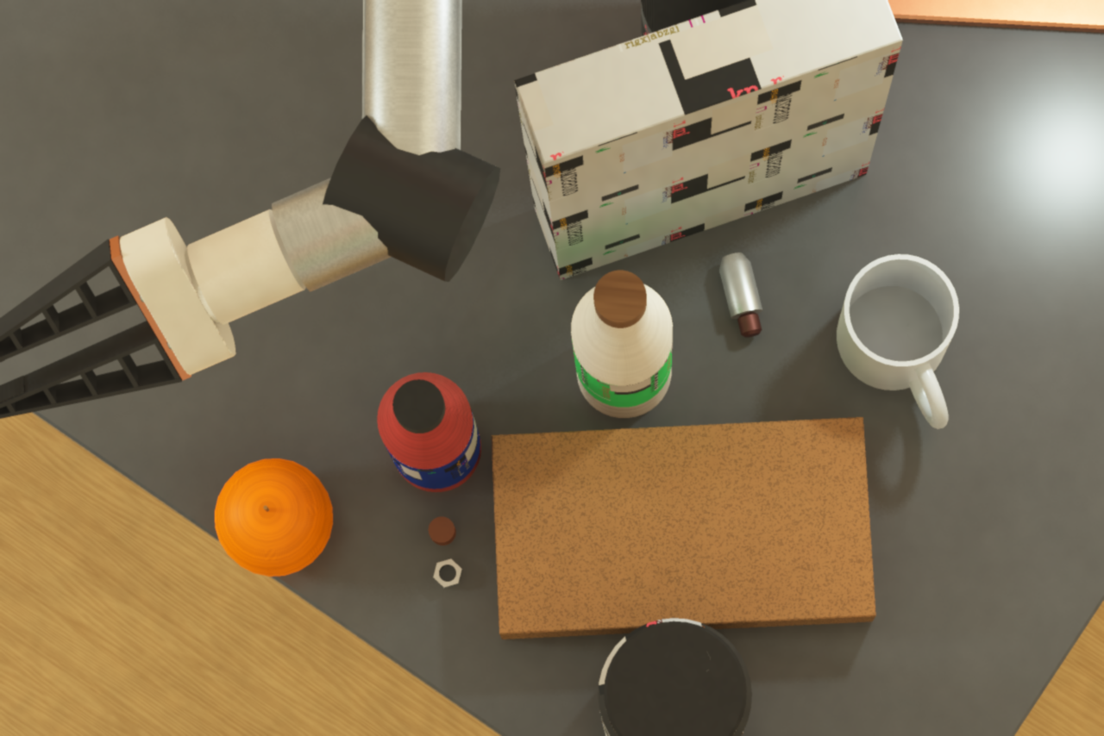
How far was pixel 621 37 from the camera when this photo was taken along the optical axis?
79.85 inches

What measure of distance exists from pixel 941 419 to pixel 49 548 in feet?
3.489

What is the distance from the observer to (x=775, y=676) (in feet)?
6.394

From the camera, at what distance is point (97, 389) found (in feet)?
5.636

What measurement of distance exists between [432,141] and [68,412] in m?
0.435

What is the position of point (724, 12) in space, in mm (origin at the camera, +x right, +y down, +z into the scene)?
(94, -195, 1717)

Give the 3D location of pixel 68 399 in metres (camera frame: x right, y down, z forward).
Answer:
(-0.264, 0.017, 1.715)

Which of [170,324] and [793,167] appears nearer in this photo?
[170,324]

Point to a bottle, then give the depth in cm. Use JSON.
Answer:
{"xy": [623, 346], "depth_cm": 181.4}

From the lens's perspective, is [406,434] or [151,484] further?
[151,484]

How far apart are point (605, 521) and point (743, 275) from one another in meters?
0.181

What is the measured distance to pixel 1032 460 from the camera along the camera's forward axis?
196.9cm

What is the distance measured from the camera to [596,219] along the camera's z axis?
1872 mm

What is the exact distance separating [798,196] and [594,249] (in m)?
0.144

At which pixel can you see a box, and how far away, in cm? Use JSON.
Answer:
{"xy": [704, 123], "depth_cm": 173.9}

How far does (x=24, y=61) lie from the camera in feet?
6.687

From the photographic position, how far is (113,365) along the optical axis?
78.70 inches

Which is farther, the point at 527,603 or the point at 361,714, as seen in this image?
the point at 361,714

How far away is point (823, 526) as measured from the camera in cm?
193.1
